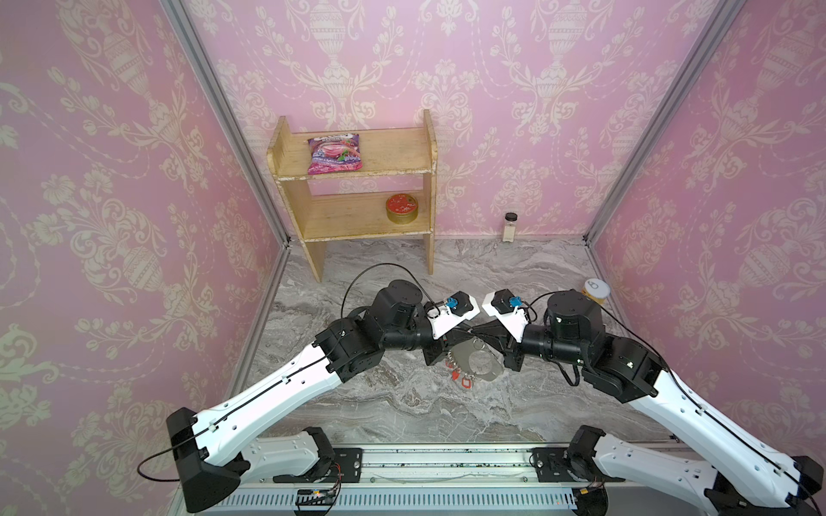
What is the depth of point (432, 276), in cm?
111.4
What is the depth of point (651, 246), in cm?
95.9
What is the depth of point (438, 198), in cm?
113.9
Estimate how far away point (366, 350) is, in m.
0.467
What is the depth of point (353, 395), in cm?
85.7
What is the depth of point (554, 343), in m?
0.520
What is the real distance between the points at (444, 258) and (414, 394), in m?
0.500
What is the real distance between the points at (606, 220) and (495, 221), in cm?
40.7
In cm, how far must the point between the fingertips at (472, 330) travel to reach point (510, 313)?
12.9
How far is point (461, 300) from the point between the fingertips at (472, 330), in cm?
14.0
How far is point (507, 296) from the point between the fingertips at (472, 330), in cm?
14.0
